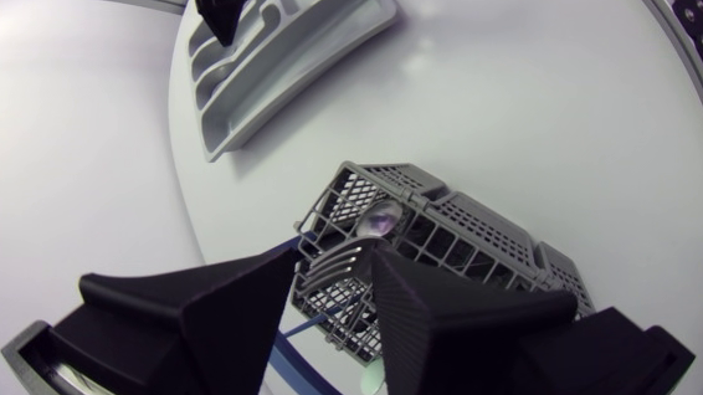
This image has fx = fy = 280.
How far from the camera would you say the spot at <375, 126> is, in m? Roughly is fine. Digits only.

0.31

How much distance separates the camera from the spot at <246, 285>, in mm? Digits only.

68

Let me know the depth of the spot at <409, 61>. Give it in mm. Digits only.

277

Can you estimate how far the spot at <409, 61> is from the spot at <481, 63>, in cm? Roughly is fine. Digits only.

8

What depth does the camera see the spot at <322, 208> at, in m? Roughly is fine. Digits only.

0.20

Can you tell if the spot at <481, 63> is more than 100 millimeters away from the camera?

yep

